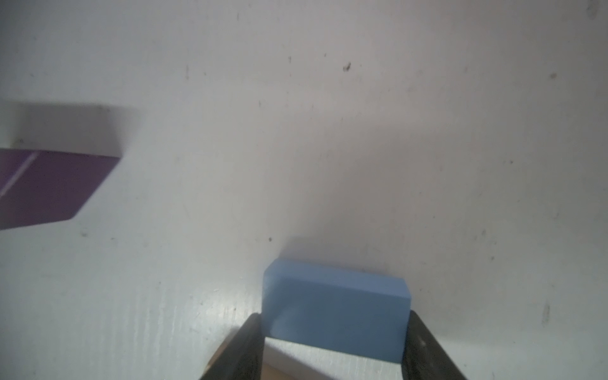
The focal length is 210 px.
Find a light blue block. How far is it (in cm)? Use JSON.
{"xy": [330, 307], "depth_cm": 8.1}
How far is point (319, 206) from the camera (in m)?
0.096
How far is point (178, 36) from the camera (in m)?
0.091
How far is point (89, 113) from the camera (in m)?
0.095
